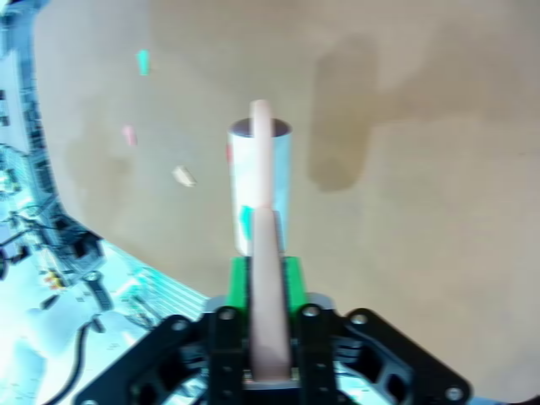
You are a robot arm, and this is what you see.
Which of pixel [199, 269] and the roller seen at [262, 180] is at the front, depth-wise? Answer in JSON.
{"estimate": "roller seen at [262, 180]"}
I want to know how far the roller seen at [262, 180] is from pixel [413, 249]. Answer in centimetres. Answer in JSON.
{"estimate_cm": 18.0}
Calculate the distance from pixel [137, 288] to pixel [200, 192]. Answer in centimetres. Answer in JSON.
{"estimate_cm": 56.9}
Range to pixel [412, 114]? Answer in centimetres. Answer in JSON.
{"estimate_cm": 22.6}
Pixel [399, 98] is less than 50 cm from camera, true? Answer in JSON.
{"estimate": true}
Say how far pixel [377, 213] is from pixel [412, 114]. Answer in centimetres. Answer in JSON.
{"estimate_cm": 10.0}
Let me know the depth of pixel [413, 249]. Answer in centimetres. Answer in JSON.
{"estimate_cm": 27.2}
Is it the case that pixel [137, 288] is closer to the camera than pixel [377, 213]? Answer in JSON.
{"estimate": false}
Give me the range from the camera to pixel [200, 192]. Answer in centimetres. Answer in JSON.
{"estimate_cm": 40.3}
